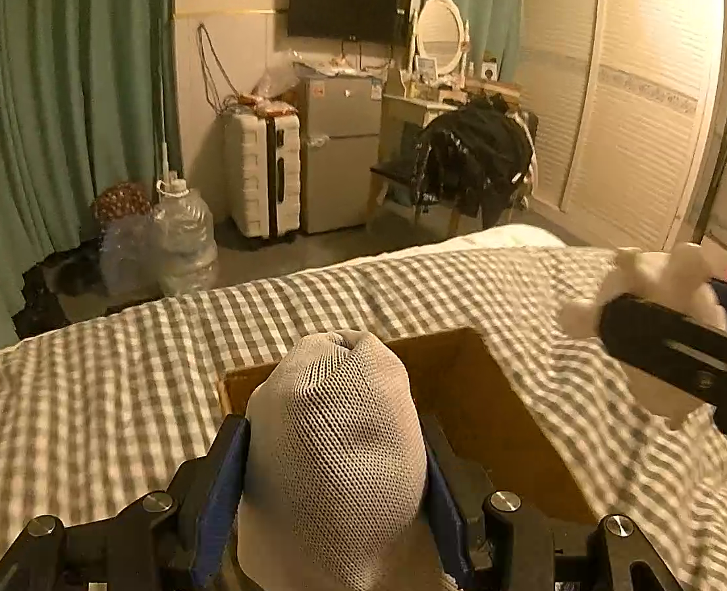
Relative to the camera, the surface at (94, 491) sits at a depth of 21 centimetres.
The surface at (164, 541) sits 6 centimetres from the camera.
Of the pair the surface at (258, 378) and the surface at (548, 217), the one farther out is the surface at (548, 217).
